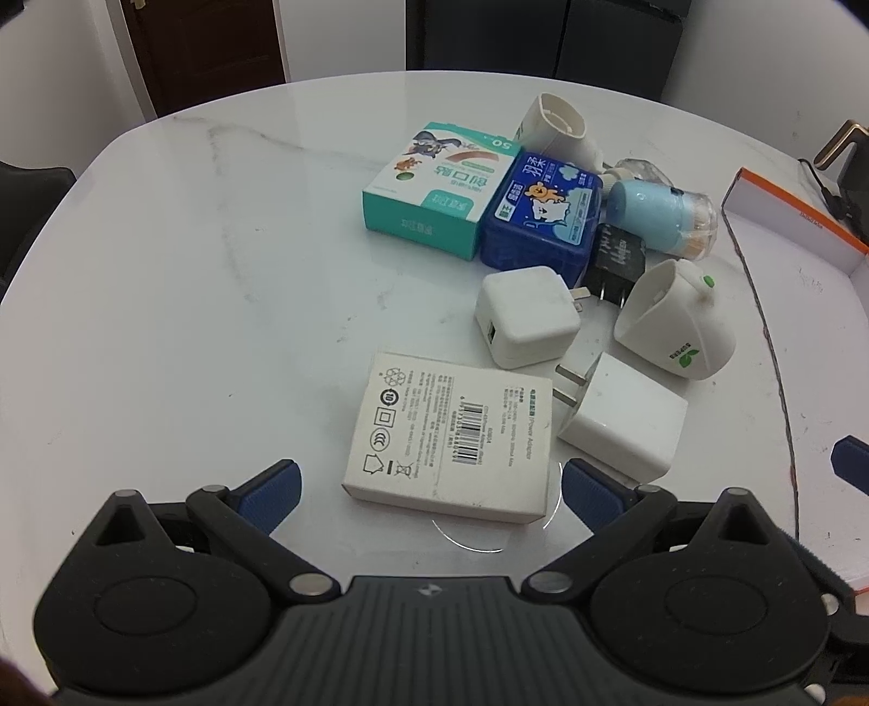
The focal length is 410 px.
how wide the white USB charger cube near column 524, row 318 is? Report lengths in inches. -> That'd be about 1.8 in.
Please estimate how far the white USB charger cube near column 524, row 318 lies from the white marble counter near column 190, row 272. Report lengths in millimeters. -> 203 mm or so.
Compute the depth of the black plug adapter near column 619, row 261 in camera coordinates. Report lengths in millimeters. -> The black plug adapter near column 619, row 261 sits about 205 mm away.
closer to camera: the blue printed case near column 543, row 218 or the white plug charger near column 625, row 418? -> It's the white plug charger.
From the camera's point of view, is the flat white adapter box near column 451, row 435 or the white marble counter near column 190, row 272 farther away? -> Probably the white marble counter.
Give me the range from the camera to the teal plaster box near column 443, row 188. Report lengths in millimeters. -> 211 mm from the camera.
